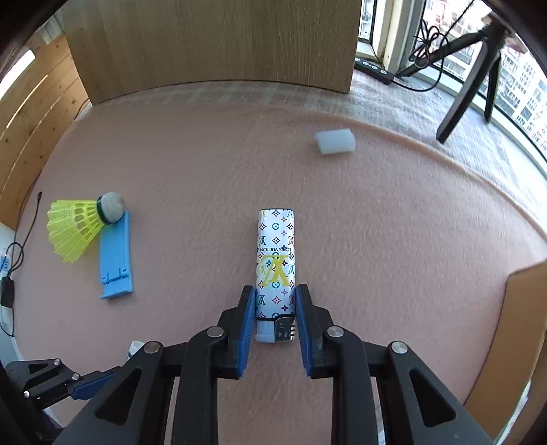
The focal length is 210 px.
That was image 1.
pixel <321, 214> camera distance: 15 centimeters.
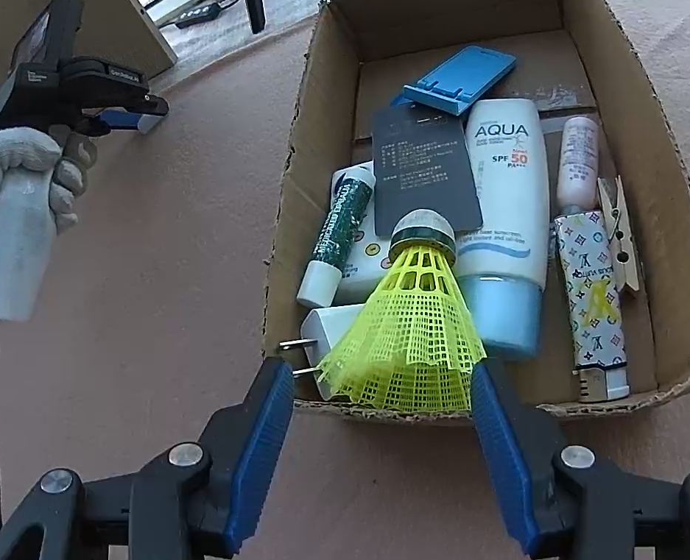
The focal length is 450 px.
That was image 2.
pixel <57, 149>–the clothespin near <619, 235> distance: 33 centimeters.
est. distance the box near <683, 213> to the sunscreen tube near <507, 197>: 8 centimeters.
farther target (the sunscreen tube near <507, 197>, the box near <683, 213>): The sunscreen tube.
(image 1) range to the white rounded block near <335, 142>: 16 centimeters.
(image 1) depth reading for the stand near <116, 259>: 14 centimeters.
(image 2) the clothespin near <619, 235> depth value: 18 centimeters.
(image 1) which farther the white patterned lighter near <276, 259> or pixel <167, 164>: Pixel <167, 164>.
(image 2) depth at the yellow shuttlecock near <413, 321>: 15 centimeters.
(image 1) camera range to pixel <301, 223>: 14 centimeters.
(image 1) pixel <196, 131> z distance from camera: 19 centimeters.
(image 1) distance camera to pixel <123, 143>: 20 centimeters.
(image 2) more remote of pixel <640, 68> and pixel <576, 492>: Pixel <640, 68>.
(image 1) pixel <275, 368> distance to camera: 12 centimeters.
